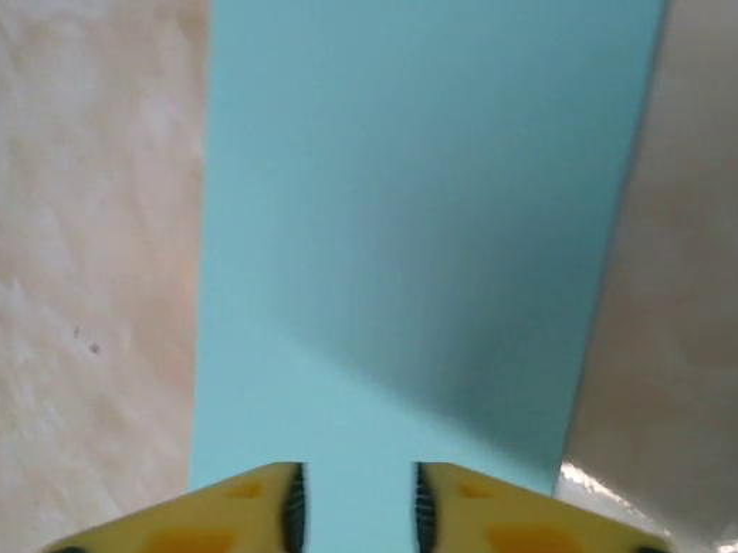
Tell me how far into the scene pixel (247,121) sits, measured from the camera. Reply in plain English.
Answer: About 12.9 cm.
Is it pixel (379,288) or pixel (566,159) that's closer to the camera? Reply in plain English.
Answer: pixel (566,159)
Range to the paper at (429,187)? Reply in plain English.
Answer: It's about 11.0 cm away.
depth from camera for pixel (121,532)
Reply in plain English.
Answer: Looks like 6.7 cm.
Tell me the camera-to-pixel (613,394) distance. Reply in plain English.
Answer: Around 9.9 cm.
